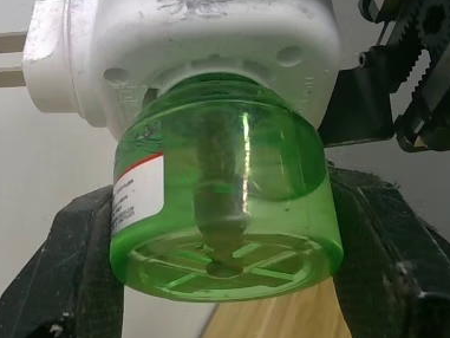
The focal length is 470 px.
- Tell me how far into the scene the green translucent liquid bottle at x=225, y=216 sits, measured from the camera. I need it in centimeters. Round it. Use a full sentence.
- The estimated depth of the green translucent liquid bottle at x=225, y=216 from the camera is 7 centimeters.
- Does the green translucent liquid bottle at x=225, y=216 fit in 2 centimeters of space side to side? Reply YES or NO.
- NO.
